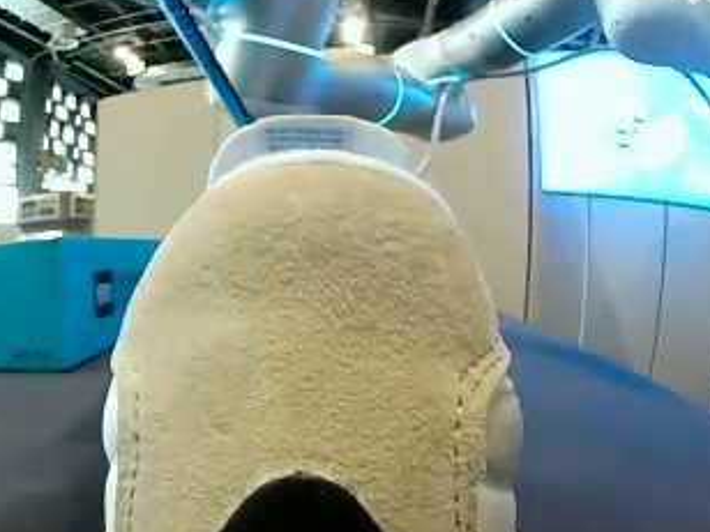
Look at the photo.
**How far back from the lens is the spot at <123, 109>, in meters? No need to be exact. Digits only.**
2.6

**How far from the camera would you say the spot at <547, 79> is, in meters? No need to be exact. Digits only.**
2.0

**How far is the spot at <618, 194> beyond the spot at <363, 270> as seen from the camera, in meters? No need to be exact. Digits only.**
1.7

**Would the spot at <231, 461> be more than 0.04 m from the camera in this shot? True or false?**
True.

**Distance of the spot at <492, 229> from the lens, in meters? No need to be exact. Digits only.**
2.2

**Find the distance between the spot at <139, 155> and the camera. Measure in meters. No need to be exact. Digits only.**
2.6

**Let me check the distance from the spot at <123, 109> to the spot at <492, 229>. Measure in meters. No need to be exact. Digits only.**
2.2

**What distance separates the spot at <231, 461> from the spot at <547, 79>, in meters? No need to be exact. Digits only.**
2.3

